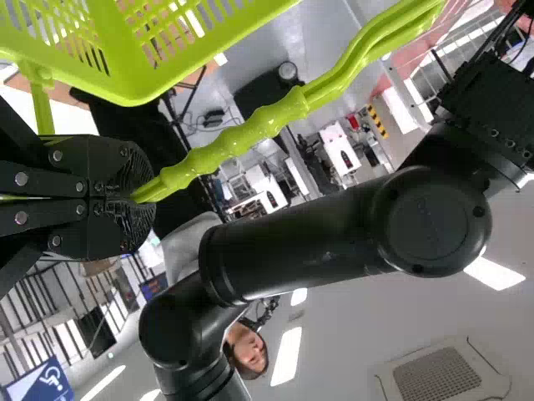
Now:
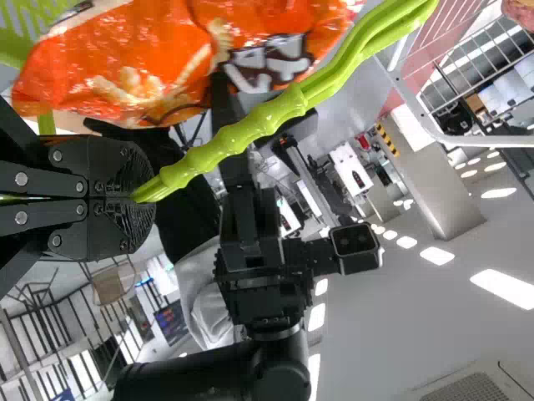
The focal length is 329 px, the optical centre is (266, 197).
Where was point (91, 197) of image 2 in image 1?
on the gripper
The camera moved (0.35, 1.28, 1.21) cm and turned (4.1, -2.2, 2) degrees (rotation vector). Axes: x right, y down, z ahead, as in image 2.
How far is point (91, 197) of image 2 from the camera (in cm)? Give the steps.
In image 1: it moves with the camera, so can't triangulate
Depth ≈ 16.3 cm
